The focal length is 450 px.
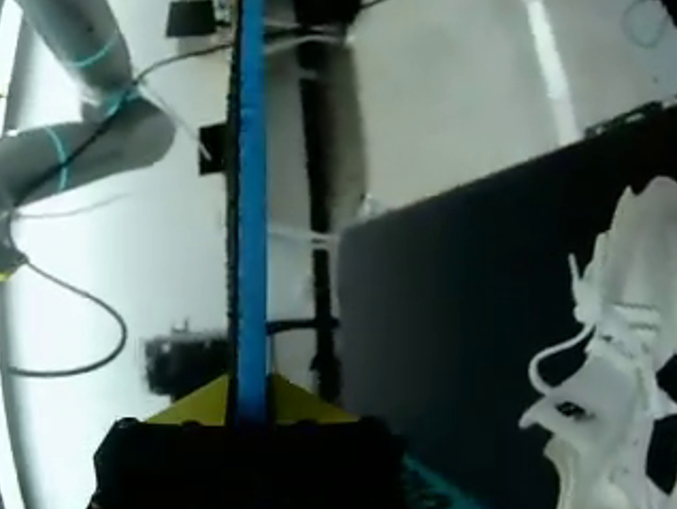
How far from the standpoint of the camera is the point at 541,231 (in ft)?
1.359

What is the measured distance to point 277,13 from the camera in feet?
10.851

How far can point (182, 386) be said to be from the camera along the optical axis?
2.630 meters

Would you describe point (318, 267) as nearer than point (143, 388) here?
No

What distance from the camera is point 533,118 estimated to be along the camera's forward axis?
1.362 m

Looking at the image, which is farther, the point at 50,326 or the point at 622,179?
the point at 50,326

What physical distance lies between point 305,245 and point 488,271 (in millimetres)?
2904

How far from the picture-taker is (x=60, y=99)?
2.777m

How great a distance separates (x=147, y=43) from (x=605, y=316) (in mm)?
3606

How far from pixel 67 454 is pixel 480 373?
3.382m

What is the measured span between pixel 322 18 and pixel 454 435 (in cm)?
303.0

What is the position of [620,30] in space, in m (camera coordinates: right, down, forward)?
(0.772, -0.537, 0.901)

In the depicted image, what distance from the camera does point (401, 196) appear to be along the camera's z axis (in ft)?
7.632

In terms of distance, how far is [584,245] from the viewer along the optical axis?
14.15 inches

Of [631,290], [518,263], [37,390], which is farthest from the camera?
[37,390]

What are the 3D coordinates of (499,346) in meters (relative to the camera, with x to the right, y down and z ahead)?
(0.184, 0.105, 0.481)

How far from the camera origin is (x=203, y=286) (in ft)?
10.068

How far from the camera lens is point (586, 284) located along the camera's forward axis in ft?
0.861

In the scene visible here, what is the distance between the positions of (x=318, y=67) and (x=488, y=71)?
220.2 centimetres

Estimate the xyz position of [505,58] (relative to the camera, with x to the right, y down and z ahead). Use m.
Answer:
(0.629, -0.673, 1.433)

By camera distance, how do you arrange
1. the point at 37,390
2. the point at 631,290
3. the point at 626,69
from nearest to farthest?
the point at 631,290 → the point at 626,69 → the point at 37,390

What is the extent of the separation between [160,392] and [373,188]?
5.998 ft

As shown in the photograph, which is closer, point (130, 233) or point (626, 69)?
point (626, 69)
